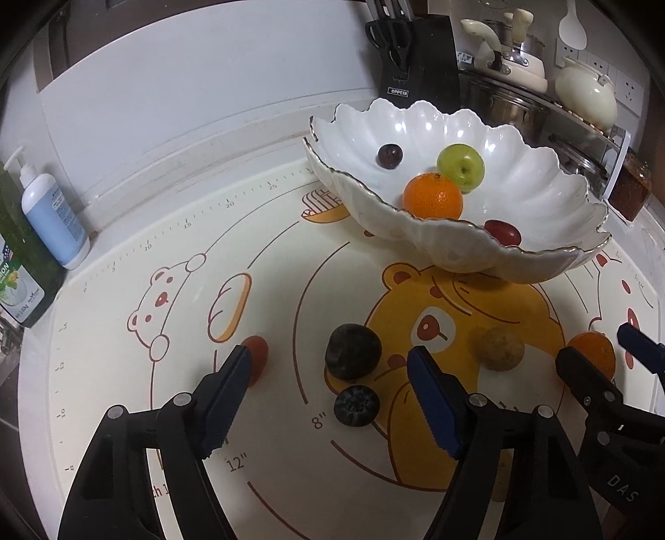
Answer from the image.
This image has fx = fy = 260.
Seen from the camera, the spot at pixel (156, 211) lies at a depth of 26 cm.
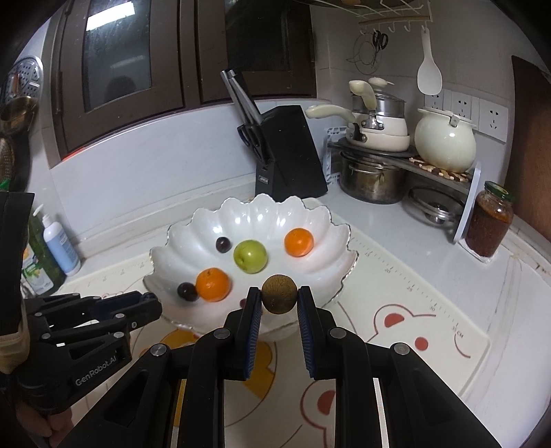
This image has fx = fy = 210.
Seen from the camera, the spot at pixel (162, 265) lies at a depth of 28 cm.
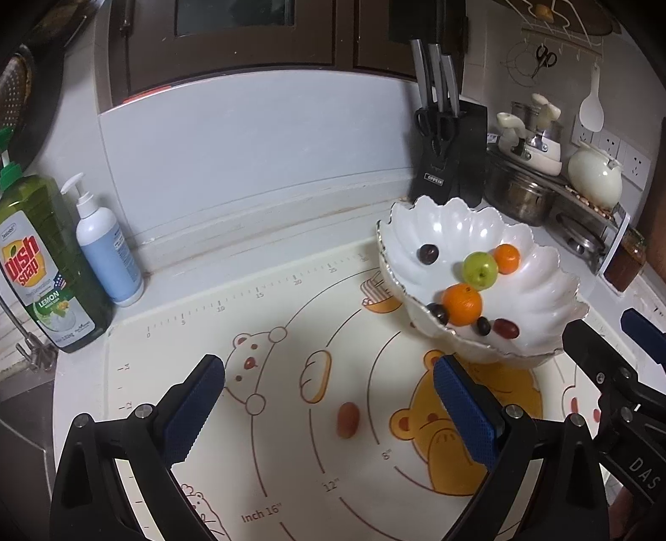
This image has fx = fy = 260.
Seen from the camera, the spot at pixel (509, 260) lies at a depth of 31 cm.
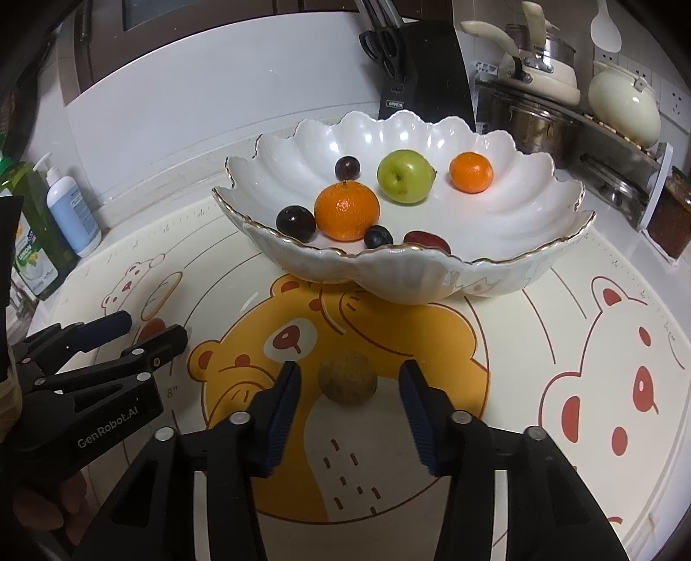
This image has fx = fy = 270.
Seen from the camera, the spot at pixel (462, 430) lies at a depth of 7 cm.
